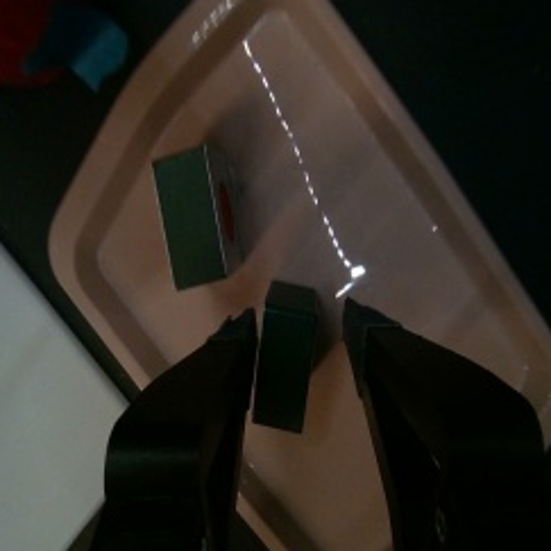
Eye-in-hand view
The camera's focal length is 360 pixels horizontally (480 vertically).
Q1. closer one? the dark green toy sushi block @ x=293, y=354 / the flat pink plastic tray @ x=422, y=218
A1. The dark green toy sushi block.

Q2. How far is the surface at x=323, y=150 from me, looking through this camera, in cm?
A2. 16.0 centimeters.

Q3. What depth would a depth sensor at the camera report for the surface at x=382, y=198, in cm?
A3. 16.1 centimeters.

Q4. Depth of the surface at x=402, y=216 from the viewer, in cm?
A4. 16.2 centimeters.

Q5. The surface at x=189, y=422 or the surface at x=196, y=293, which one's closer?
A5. The surface at x=189, y=422.

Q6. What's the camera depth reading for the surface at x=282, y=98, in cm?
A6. 15.9 centimeters.

